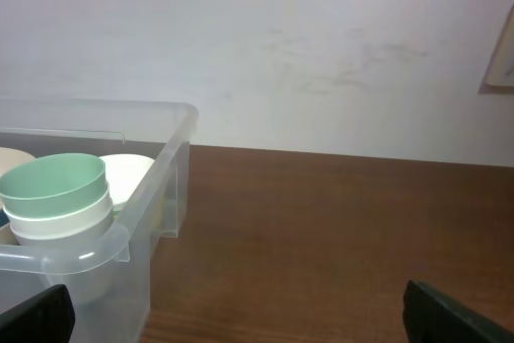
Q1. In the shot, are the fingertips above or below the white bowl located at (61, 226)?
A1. Below.

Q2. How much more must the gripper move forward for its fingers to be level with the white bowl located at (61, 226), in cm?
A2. 12.7 cm.

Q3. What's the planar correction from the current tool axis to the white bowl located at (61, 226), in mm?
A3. Left 122 mm, then down 56 mm.

